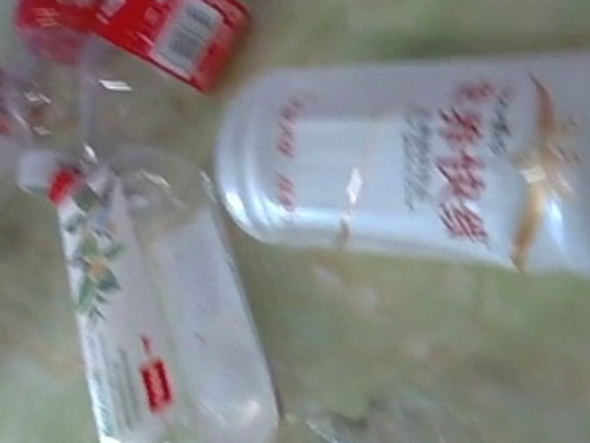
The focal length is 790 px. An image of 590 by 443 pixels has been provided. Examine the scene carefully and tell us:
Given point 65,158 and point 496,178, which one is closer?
point 496,178

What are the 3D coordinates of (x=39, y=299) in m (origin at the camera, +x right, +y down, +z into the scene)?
(-0.144, 0.044, 0.435)

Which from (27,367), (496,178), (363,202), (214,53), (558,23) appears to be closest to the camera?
(496,178)

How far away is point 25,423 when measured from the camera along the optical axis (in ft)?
1.358

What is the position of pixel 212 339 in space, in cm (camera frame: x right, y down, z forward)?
(-3.3, 4.6, 31.0)

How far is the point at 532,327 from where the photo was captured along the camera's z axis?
27.2cm

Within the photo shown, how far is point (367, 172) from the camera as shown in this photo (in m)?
0.249

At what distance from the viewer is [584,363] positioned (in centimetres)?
26.0

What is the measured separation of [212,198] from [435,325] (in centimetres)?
12.6

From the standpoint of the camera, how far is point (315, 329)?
0.323 m

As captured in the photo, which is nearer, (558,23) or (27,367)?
(558,23)

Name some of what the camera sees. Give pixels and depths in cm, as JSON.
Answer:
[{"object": "white bottle", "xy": [490, 166], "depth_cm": 22.3}]

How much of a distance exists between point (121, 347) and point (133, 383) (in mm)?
16

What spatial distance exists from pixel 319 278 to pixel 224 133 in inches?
3.12

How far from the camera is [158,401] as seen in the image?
0.921 ft

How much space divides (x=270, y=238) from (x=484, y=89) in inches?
3.64

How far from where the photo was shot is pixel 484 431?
0.895 ft

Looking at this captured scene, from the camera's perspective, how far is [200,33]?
354 mm
